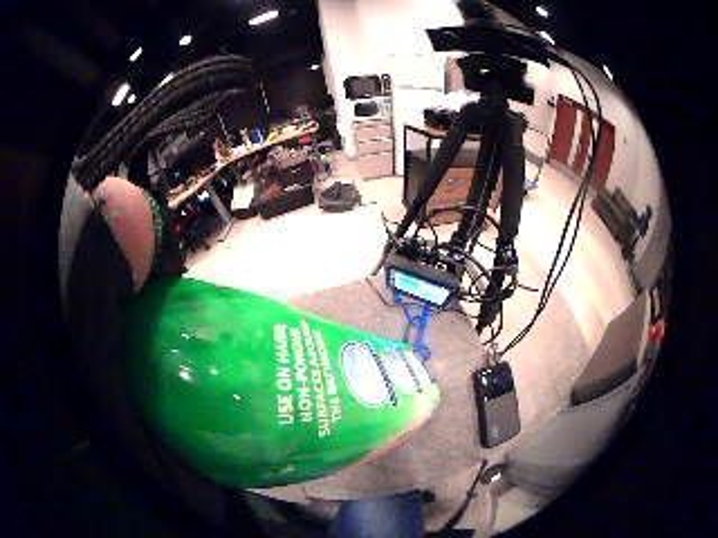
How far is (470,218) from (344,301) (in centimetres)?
31.3

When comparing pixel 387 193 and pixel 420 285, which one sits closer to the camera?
pixel 420 285

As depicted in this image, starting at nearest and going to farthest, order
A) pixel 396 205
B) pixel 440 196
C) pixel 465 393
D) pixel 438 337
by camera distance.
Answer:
pixel 465 393 < pixel 438 337 < pixel 440 196 < pixel 396 205

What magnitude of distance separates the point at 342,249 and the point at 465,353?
111.3cm

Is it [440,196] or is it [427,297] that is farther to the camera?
[440,196]

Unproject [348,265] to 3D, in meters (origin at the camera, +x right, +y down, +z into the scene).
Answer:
(-0.107, 0.044, 1.172)

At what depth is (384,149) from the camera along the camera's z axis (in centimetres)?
158.3

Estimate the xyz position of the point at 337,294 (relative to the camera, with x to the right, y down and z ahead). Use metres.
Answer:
(-0.063, 0.085, 0.396)

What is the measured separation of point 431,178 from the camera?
0.242 metres

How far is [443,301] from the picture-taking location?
28.4 cm

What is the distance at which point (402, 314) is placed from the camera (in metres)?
0.336

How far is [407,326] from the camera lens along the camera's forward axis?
0.314 metres

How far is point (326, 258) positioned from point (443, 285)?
107.4 centimetres

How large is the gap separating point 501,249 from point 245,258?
6.032ft

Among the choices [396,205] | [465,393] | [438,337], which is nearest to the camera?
[465,393]

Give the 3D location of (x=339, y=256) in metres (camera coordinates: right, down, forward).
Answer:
(-0.179, -0.020, 1.237)

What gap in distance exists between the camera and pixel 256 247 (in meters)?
1.526

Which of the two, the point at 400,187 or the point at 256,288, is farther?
the point at 400,187

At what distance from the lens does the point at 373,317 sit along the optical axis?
13.55 inches

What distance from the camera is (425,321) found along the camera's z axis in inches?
11.93

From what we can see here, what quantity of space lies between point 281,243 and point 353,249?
729mm

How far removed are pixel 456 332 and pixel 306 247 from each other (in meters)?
1.297

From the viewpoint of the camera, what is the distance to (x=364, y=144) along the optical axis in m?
1.531
